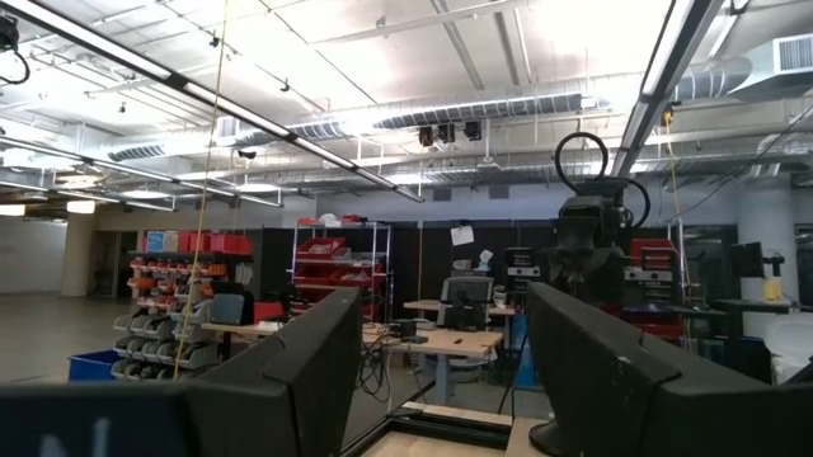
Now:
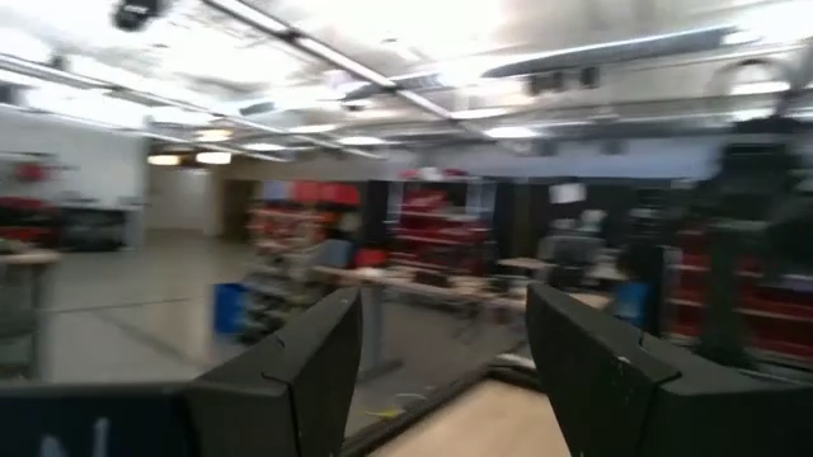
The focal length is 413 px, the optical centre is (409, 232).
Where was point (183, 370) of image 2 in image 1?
out of view
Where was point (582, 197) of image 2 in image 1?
[471, 239]
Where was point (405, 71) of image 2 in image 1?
[299, 120]
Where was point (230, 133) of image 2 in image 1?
[100, 180]
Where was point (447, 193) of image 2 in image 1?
[346, 239]
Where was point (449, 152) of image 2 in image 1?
[347, 199]
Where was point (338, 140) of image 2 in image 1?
[230, 187]
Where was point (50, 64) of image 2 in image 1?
out of view
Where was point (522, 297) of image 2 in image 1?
[424, 339]
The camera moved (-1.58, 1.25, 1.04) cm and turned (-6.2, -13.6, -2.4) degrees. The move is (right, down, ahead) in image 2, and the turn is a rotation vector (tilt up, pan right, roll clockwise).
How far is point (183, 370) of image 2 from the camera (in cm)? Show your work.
Same point in image 1: out of view, so can't triangulate
Depth ≈ 283.6 cm
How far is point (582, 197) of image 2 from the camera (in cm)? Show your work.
Same point in image 1: (471, 239)
Lens distortion: small
With the camera's turn undone = (471, 239) rotated by (6.2, 13.6, 2.4) degrees = (578, 198)
Parallax in x = 578 - 582 = -4 px, too small to triangulate
Depth ≈ 486.0 cm
